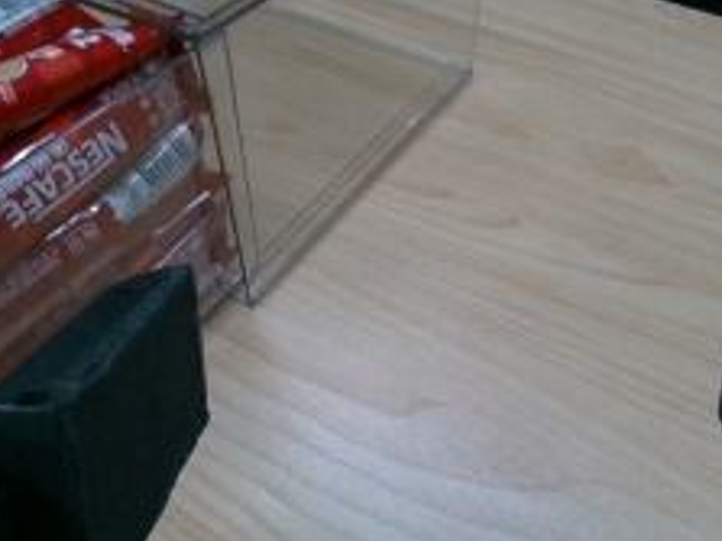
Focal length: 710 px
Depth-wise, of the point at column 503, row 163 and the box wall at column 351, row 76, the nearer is the box wall at column 351, row 76.
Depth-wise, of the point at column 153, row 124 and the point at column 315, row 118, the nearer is the point at column 153, row 124.
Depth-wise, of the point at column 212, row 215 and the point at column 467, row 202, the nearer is the point at column 212, row 215.
